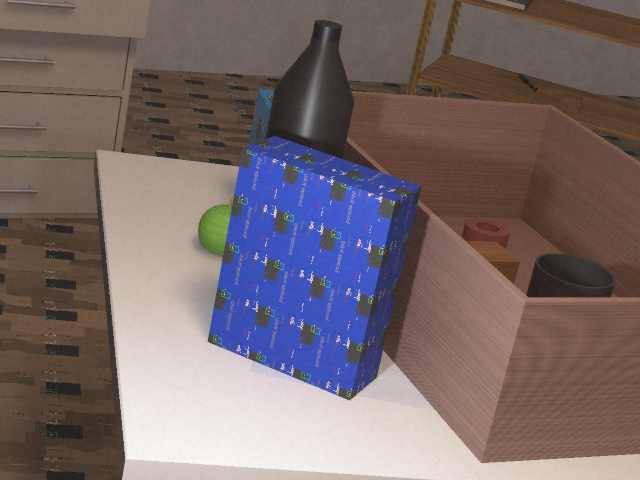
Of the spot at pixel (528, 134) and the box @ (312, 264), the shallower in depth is the box @ (312, 264).
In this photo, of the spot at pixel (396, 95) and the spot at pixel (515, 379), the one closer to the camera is the spot at pixel (515, 379).
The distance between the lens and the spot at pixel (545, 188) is 1.90 m.
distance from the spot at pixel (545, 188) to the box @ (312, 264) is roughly 0.65 m
